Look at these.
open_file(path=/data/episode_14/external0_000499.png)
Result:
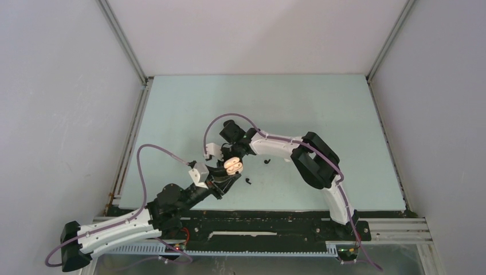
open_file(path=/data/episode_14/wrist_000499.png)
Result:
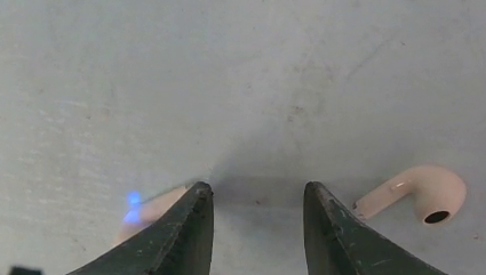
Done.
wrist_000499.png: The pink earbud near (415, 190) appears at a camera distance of one hundred forty-two millimetres.
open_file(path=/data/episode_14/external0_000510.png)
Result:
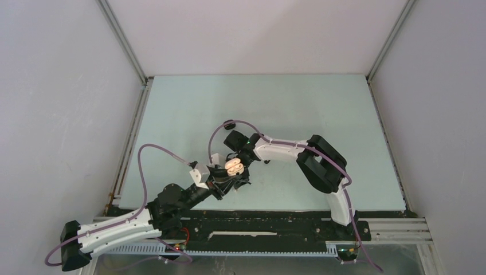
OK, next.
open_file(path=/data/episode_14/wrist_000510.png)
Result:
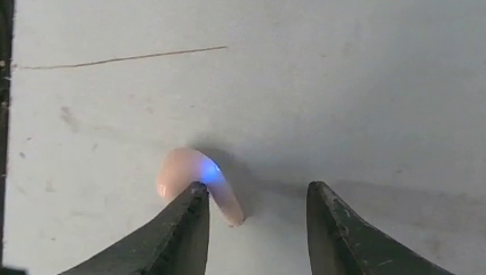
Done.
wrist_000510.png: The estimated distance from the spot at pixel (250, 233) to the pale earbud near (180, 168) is thirty-one millimetres.
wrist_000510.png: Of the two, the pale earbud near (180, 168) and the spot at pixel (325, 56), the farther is the pale earbud near (180, 168).
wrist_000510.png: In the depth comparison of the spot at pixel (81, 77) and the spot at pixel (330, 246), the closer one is the spot at pixel (330, 246).
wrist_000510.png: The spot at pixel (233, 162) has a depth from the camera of one hundred fifty-six millimetres.
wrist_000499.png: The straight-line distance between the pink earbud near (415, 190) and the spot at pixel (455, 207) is twelve millimetres.
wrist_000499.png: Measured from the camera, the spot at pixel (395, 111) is one hundred forty-two millimetres away.
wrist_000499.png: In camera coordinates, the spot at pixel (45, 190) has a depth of one hundred fifty-nine millimetres.
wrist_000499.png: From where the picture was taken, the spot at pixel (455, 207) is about one hundred thirty-four millimetres away.
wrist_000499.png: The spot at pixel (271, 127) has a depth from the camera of one hundred forty-seven millimetres.
